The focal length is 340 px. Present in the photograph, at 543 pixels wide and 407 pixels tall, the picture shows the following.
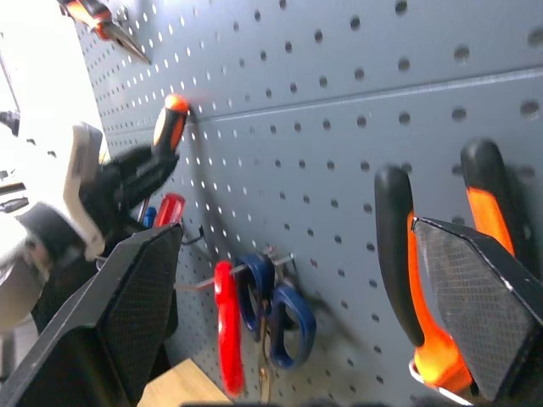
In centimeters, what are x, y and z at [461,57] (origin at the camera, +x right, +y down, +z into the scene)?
(7.9, -5.9, 13.5)

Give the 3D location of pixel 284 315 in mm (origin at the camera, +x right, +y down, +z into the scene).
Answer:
(14, 90, 269)

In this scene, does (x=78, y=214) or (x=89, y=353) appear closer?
(x=89, y=353)

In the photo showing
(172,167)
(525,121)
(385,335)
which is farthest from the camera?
(172,167)

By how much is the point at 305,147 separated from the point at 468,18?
0.108 metres

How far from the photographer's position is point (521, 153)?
130mm

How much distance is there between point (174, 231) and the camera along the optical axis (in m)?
0.098

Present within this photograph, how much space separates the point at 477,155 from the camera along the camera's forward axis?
12.7 cm

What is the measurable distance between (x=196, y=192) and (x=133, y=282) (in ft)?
0.959

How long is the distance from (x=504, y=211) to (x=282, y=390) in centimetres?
28.6

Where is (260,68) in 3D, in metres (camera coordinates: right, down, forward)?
(-0.005, -0.092, 0.226)

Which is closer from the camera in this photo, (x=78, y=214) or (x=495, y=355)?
(x=495, y=355)

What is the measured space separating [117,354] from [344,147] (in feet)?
0.520

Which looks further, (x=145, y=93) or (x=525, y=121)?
(x=145, y=93)

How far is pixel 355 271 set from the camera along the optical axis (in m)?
0.214

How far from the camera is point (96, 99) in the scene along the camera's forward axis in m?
0.546

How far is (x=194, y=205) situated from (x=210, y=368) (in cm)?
27.9

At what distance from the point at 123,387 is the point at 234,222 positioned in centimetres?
24.8

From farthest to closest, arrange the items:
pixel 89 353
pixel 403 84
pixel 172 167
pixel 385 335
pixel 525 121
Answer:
pixel 172 167 > pixel 385 335 > pixel 403 84 > pixel 525 121 > pixel 89 353

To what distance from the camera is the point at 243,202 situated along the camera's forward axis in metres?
0.293

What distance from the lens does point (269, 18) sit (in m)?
0.206

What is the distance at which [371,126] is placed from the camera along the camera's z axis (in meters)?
0.175

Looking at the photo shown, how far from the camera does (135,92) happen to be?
416mm
